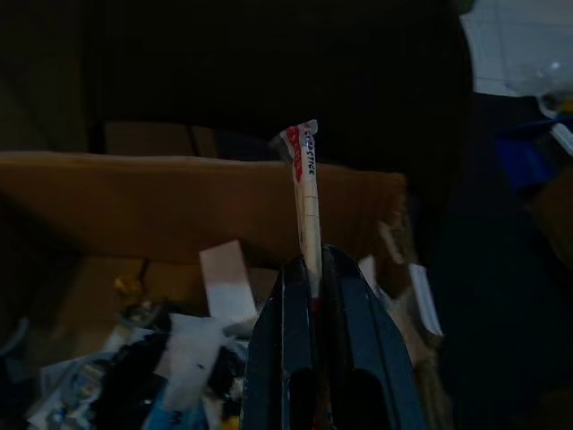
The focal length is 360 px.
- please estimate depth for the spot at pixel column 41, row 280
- 44.2 centimeters
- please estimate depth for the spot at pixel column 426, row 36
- 25.7 centimeters
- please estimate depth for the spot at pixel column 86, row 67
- 37.1 centimeters
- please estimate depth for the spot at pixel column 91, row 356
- 36.7 centimeters
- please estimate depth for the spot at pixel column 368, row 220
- 31.8 centimeters
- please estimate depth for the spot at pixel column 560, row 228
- 82.5 centimeters
